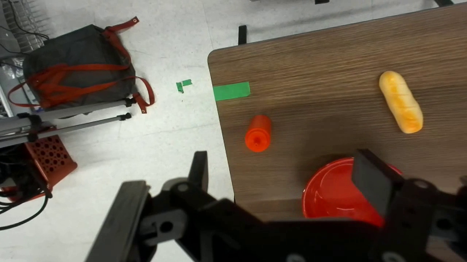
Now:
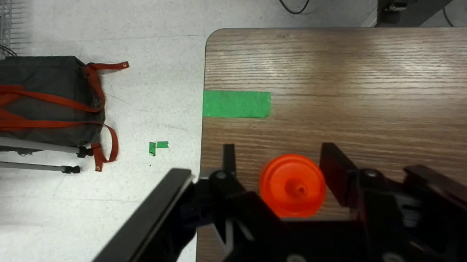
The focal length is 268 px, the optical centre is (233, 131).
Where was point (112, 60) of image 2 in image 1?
[123, 18]
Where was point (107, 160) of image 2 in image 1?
[148, 104]
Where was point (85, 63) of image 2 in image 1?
[103, 28]
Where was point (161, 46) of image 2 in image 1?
out of view
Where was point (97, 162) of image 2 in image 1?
[141, 107]
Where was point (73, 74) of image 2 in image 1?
[98, 41]
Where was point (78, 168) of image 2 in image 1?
[129, 114]
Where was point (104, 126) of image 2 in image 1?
[136, 77]
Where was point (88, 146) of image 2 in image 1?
[130, 96]
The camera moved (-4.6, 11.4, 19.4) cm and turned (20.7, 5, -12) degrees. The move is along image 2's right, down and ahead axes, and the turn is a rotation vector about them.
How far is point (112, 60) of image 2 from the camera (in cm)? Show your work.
Match in image 1: (123, 18)
Lens distortion: small
Corrected for the turn = (123, 18) rotated by (-20.7, -5, 12) degrees = (121, 97)
Disparity in y = 97 - 60 = 37 px
Pixels from centre = 97 - 131 = -34 px
Depth = (focal length * move down - pixels from centre * move ahead) / disparity = (268 * 11.4 - (-34) * 19.4) / 37 = (3055.2 - (-659.6)) / 37 = 3714.8 / 37 = 100.4 cm
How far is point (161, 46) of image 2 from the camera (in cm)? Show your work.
Match in image 1: out of view, so can't triangulate
Estimated depth ≈ 97.4 cm
